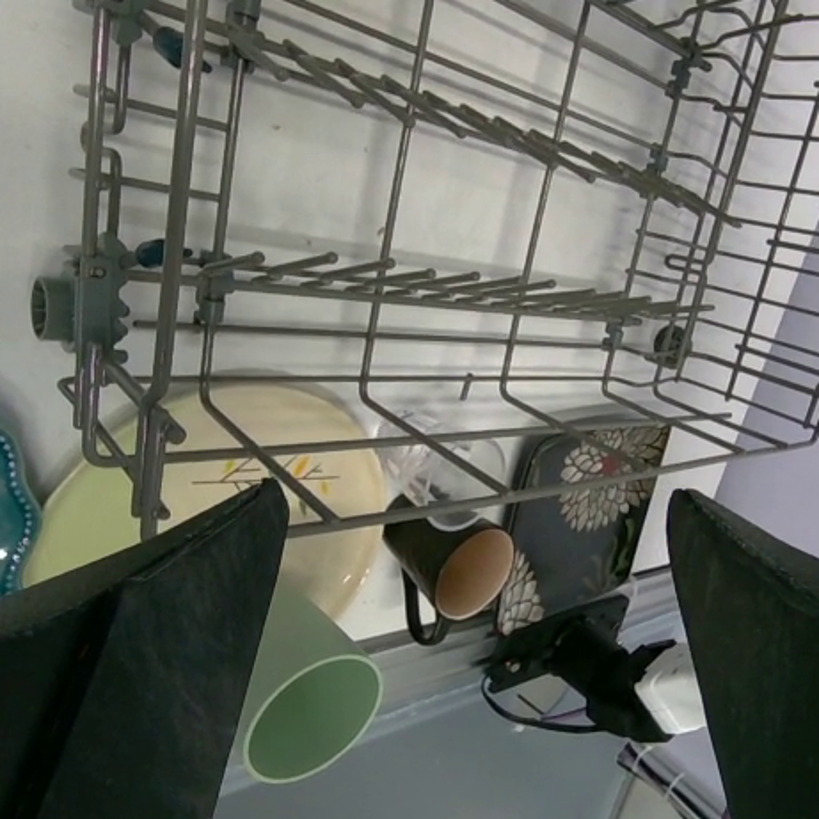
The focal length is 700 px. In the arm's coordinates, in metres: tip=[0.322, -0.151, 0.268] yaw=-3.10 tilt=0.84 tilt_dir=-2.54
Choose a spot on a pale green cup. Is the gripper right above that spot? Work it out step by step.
Pale green cup: at (313, 697)
Spot straight below the gripper: (111, 269)
Error right in the picture ≈ 0.030 m
Error up in the picture ≈ -0.238 m
Picture right, in the arm's axes = (cos(yaw), sin(yaw)) = (cos(-3.10), sin(-3.10)) = (-0.999, -0.042)
Picture up, in the arm's axes = (-sin(yaw), cos(yaw)) = (0.042, -0.999)
Move = error right × picture right + error up × picture up = 0.030 × (-0.999, -0.042) + (-0.238) × (0.042, -0.999) = (-0.040, 0.237) m
Target = tip + move = (0.322, -0.151) + (-0.040, 0.237) = (0.282, 0.086) m
Distance to move = √((-0.040)² + 0.237²) = 0.240 m
Lined up (within 0.02 m)? 0.240 ≥ 0.02, so no
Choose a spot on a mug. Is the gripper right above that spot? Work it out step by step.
Mug: at (459, 567)
Spot straight below the gripper: (111, 269)
Error right in the picture ≈ 0.142 m
Error up in the picture ≈ -0.207 m
Picture right, in the arm's axes = (cos(yaw), sin(yaw)) = (cos(-3.10), sin(-3.10)) = (-0.999, -0.042)
Picture up, in the arm's axes = (-sin(yaw), cos(yaw)) = (0.042, -0.999)
Move = error right × picture right + error up × picture up = 0.142 × (-0.999, -0.042) + (-0.207) × (0.042, -0.999) = (-0.151, 0.201) m
Target = tip + move = (0.322, -0.151) + (-0.151, 0.201) = (0.171, 0.050) m
Distance to move = √((-0.151)² + 0.201²) = 0.251 m
Lined up (within 0.02 m)? 0.251 ≥ 0.02, so no
